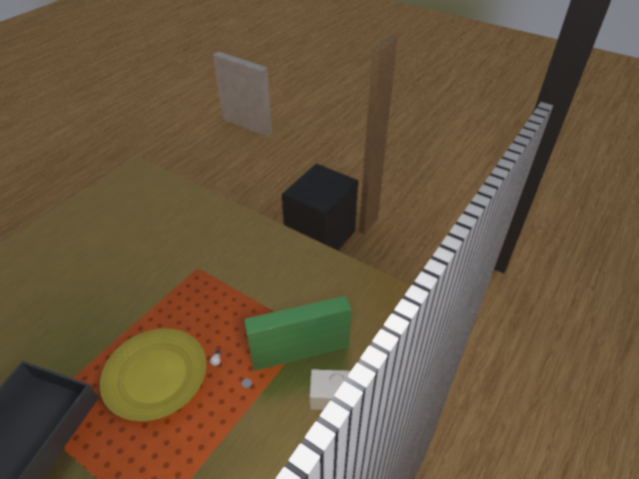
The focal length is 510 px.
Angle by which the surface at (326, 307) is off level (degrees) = 0
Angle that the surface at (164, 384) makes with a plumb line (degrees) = 90
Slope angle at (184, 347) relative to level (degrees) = 21
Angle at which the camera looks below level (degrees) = 45
